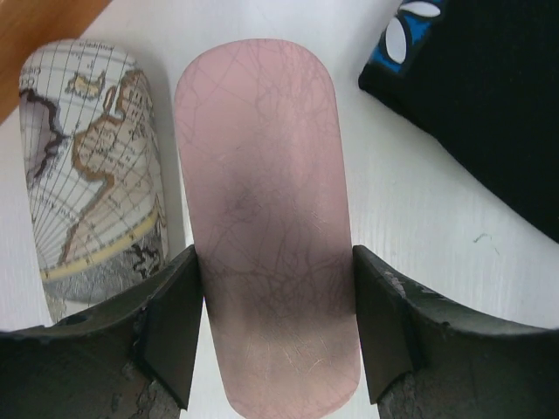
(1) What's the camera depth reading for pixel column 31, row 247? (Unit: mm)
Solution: 202 mm
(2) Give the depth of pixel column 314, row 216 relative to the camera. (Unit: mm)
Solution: 121 mm
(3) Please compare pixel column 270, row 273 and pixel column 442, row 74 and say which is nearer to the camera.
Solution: pixel column 270, row 273
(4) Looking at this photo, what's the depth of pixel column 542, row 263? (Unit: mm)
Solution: 200 mm
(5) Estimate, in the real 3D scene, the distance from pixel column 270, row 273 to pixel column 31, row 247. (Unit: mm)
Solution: 167 mm
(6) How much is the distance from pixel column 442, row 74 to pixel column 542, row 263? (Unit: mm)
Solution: 128 mm
